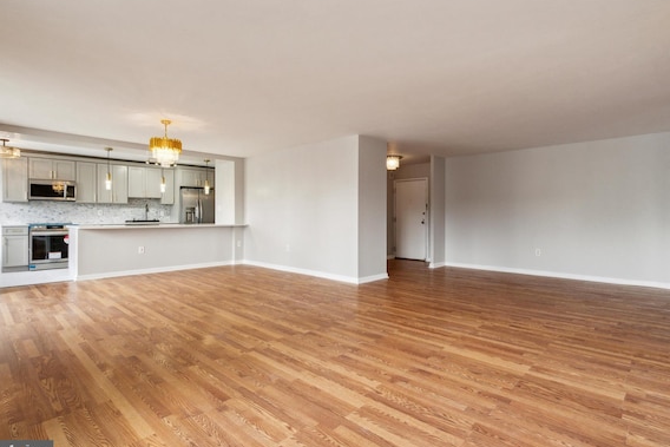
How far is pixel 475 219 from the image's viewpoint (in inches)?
285

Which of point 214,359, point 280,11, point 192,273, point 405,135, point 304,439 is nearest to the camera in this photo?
point 304,439

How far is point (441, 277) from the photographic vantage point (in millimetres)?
6166

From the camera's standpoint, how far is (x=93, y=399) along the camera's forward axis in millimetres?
2159

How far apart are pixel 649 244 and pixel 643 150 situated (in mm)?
1467

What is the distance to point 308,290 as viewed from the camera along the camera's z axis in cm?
511

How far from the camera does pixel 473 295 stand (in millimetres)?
4797

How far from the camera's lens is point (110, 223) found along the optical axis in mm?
8624

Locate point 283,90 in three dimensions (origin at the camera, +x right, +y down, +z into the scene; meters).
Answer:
(-0.51, -1.33, 3.48)

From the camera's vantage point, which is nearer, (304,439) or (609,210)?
(304,439)

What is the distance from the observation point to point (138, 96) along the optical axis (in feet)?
12.2

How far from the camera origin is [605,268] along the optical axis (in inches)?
221

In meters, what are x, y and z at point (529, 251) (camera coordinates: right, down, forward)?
(3.67, 0.53, 6.48)

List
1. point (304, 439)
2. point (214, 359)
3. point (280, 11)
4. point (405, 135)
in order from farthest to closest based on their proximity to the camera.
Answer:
point (405, 135)
point (214, 359)
point (280, 11)
point (304, 439)

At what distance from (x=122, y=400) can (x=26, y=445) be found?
1.45ft

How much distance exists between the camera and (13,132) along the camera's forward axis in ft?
16.7

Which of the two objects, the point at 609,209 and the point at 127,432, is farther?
the point at 609,209

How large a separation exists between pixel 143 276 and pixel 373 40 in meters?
5.81

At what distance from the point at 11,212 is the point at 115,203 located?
1.78 meters

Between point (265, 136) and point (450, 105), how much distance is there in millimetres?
2980

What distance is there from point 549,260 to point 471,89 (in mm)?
4292

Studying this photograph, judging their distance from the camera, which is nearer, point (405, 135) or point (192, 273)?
point (405, 135)

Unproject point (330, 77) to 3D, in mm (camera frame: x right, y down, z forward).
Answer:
(-34, -1324, 3137)
